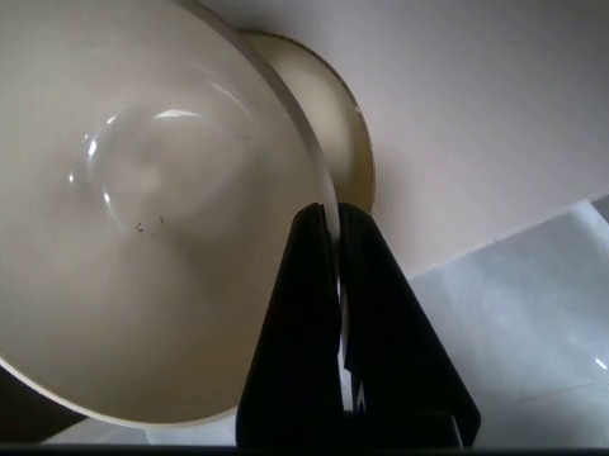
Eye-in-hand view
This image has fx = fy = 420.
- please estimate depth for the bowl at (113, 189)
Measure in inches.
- About 7.4 in.
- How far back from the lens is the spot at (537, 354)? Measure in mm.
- Depth: 547 mm.
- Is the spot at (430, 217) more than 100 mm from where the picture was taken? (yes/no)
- Yes
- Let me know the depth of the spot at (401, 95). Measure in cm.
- Depth: 20.5 cm.
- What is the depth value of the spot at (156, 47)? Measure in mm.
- 148 mm or so.
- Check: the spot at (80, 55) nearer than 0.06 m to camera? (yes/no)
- No
